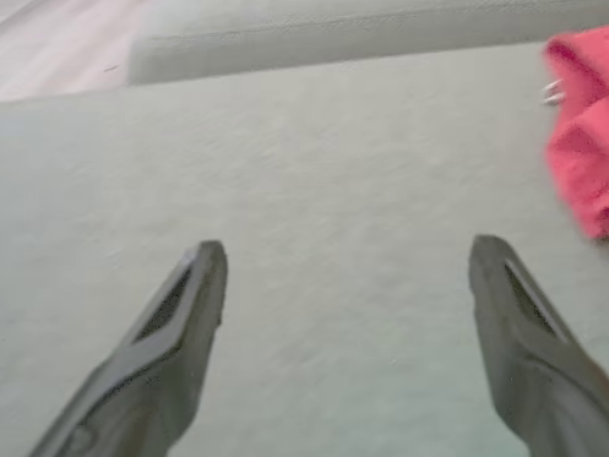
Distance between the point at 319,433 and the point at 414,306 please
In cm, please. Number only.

5.0

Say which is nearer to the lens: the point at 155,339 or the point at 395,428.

point at 155,339

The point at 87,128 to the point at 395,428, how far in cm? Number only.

24.9

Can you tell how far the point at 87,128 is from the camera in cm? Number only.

33.5

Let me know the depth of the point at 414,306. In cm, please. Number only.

18.9

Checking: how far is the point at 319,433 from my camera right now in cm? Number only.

16.3

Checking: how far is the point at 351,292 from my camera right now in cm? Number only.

19.8

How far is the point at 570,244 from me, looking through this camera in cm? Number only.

19.9

